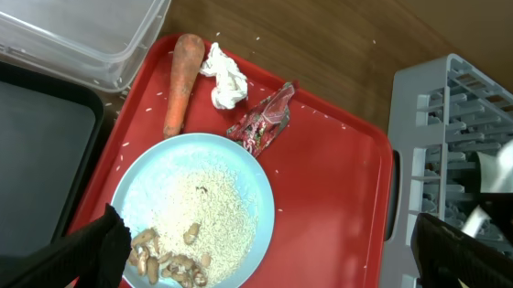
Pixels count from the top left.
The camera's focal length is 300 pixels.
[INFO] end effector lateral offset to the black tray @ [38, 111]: Left by 23.3 cm.
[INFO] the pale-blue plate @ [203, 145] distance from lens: 35.7 cm.
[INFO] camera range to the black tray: 29.5 cm.
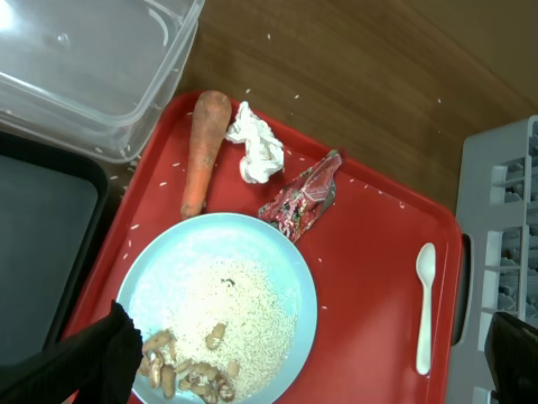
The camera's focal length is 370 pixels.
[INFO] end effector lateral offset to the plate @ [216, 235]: Left by 9.3 cm.
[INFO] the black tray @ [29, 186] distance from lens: 29.5 cm.
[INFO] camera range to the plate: 35.2 cm.
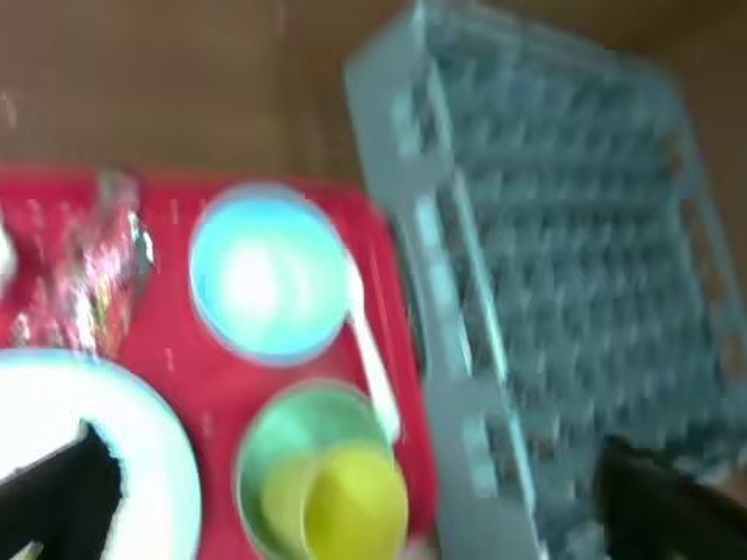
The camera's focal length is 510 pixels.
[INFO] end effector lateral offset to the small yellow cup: Left by 1.3 cm.
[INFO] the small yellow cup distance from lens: 32.9 cm.
